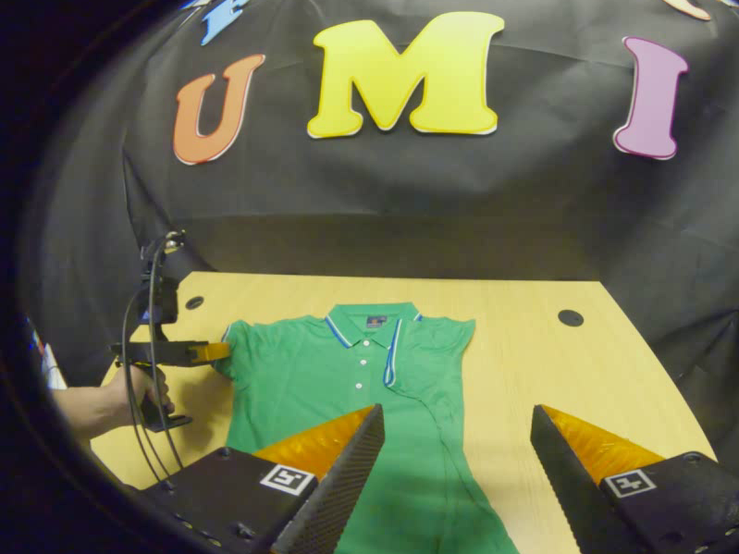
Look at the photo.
Which one's further back, the point at x=482, y=320 or the green shirt @ x=410, y=446? Reply in plain English.
Depth comparison of the point at x=482, y=320 and the green shirt @ x=410, y=446: the farther is the point at x=482, y=320.
Please compare the point at x=552, y=456 and the table @ x=597, y=387 and say which is nearer to the camera. Reply in plain English.
Looking at the point at x=552, y=456 and the table @ x=597, y=387, what sits nearer the lens is the point at x=552, y=456.
Depth of the point at x=374, y=350 from the viewer? Reply in plain English.
The distance between the lens and the point at x=374, y=350 is 18.8 inches.
how far is the point at x=455, y=109 from the green shirt @ x=410, y=446 in real life
Reply in plain English.
distance from the green shirt @ x=410, y=446 to the point at x=455, y=109 is roughly 22.6 inches
what depth is the point at x=671, y=421 at
Reply in plain English.
The depth of the point at x=671, y=421 is 8.2 inches.
What distance separates the point at x=645, y=350 from the camera? Reply in plain English.
The depth of the point at x=645, y=350 is 13.8 inches.
